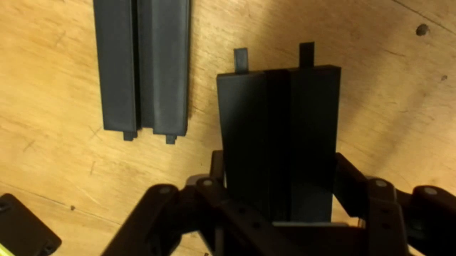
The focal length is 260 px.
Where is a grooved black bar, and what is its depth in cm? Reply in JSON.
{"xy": [114, 11], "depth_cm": 19.5}
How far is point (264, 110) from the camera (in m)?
0.13
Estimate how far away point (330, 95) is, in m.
0.14
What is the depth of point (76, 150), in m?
0.26
